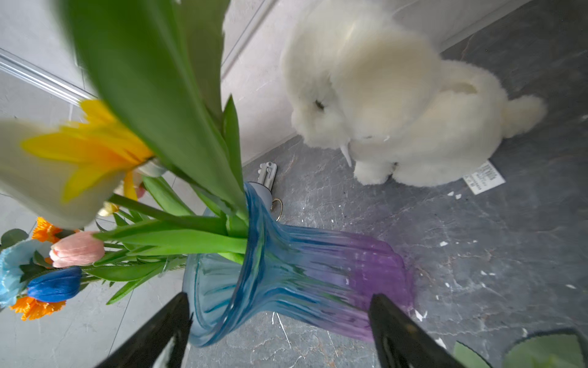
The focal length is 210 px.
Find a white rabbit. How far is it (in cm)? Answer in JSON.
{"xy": [397, 111], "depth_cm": 13.4}
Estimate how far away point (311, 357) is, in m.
0.293
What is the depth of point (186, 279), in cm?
16.2
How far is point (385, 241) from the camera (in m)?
0.267
